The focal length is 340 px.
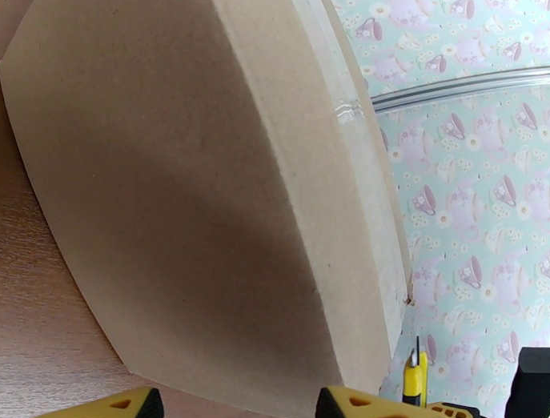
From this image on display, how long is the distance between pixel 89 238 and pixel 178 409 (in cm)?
17.1

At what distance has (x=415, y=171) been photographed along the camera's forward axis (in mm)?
724

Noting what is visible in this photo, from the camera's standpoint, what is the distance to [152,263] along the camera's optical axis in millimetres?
126

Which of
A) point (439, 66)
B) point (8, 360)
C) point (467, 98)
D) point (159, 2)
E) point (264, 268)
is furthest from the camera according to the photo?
point (467, 98)

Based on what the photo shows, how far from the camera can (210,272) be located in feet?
0.365

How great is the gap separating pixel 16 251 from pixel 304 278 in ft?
0.561

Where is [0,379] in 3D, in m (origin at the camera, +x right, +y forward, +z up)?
(-0.159, 0.125, -0.099)

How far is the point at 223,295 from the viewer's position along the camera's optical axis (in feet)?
0.371

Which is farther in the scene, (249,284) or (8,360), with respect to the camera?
(8,360)

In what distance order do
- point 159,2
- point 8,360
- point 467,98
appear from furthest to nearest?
point 467,98
point 8,360
point 159,2

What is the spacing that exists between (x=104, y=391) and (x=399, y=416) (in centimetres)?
20.1

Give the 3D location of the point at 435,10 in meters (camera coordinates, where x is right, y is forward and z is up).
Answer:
(0.297, 0.462, 0.358)

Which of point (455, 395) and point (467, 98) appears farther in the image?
point (467, 98)

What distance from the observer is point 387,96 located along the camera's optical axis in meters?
0.762

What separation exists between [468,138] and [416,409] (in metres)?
0.749

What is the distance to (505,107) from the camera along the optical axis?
605 mm

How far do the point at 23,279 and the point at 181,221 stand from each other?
13.2 centimetres

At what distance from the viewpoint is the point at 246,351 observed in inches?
4.77

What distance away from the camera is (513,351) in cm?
50.6

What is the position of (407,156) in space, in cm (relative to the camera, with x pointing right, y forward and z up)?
(31.1, 74.1, 12.5)

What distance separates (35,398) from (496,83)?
0.913 meters

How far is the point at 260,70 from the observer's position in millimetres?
81

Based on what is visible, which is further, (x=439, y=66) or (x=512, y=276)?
(x=439, y=66)
